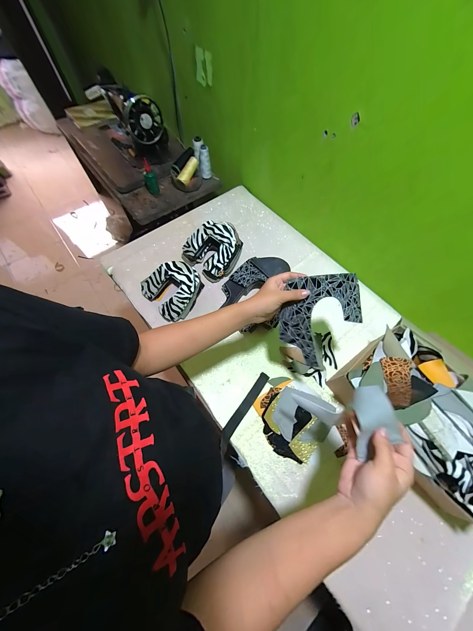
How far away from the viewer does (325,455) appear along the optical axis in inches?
19.49

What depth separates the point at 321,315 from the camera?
64.2cm

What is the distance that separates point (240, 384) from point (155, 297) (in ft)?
1.16

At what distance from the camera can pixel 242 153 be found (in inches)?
33.71

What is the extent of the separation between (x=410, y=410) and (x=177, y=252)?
0.74 metres

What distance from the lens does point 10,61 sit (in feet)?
5.15

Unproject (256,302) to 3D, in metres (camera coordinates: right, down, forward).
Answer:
(0.036, -0.023, 0.382)

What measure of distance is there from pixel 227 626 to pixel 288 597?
2.76 inches

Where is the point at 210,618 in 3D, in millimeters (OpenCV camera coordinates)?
(-28, 326, 235)

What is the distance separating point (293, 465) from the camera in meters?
0.48

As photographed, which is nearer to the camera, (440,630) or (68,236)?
(440,630)

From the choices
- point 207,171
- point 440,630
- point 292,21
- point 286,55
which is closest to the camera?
point 440,630

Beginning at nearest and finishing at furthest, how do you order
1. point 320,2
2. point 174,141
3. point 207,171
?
point 320,2 < point 207,171 < point 174,141

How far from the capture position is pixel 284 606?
0.756 feet

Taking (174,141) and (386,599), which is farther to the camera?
(174,141)

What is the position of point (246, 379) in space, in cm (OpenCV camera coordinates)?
(2.6, 16.4, 56.1)

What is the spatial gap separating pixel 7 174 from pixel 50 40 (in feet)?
3.43

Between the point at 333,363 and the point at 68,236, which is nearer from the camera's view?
the point at 333,363

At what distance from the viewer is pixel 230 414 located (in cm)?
51.5

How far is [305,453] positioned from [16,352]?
1.749 ft

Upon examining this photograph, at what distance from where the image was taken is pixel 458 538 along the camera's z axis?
16.68 inches

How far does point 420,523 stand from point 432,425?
226mm

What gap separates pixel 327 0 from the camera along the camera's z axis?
0.48m
